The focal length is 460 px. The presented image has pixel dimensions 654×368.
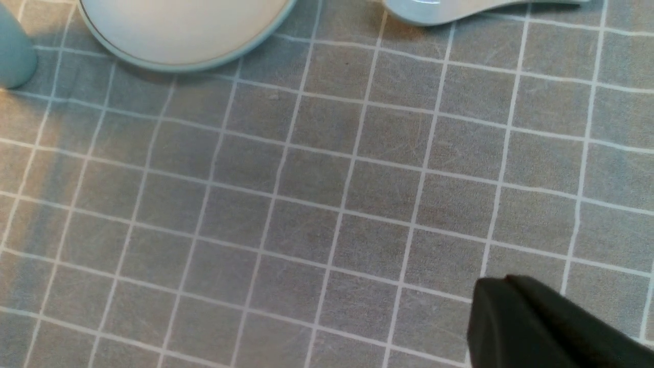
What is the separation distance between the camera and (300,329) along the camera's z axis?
301 mm

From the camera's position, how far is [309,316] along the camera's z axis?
0.302 meters

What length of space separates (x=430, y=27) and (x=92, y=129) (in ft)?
0.842

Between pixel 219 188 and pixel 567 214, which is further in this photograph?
pixel 219 188

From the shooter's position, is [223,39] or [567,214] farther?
[223,39]

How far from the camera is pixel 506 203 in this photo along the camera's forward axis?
11.78 inches

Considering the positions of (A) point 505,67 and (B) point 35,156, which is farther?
(B) point 35,156

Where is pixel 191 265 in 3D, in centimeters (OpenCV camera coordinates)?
(-9.8, 5.0, 31.7)

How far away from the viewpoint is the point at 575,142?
0.987 feet

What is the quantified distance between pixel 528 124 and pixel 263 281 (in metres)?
0.204

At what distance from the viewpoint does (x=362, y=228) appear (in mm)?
308

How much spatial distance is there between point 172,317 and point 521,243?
233 millimetres

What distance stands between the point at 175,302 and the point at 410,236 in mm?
164

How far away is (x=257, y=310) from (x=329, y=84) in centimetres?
16.3

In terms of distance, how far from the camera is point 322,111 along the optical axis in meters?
0.325

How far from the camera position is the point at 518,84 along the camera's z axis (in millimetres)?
312

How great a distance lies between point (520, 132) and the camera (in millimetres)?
306

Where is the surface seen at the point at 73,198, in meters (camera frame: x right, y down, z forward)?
(-0.190, 0.004, 0.336)

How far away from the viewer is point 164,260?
320mm

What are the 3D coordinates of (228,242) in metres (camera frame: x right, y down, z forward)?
(-0.074, 0.034, 0.317)

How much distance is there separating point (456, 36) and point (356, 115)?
8.8 cm
